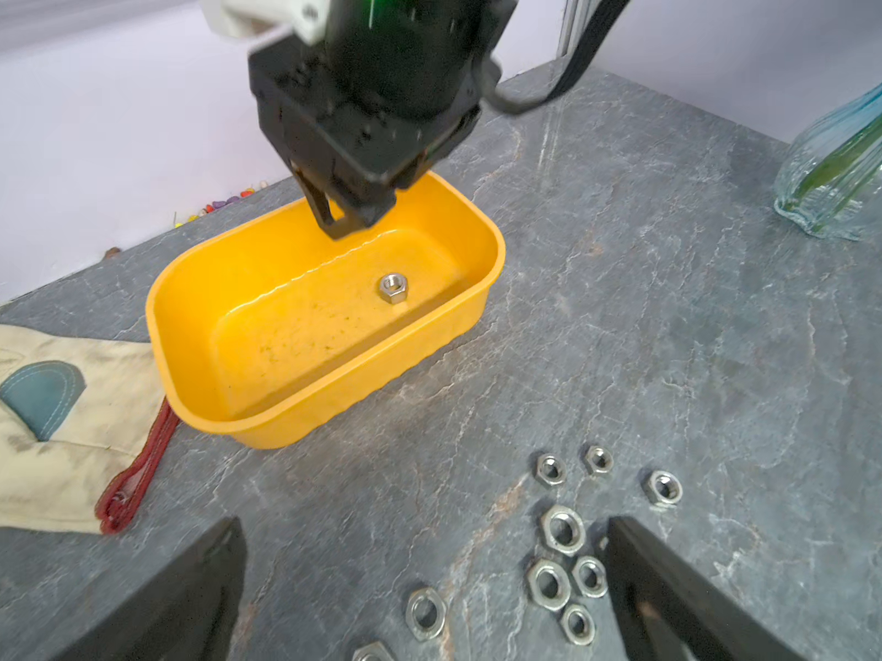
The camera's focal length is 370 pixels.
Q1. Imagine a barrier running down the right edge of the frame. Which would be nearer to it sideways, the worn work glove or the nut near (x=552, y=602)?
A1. The nut.

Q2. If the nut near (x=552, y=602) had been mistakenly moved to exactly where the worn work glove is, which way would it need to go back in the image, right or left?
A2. Right.

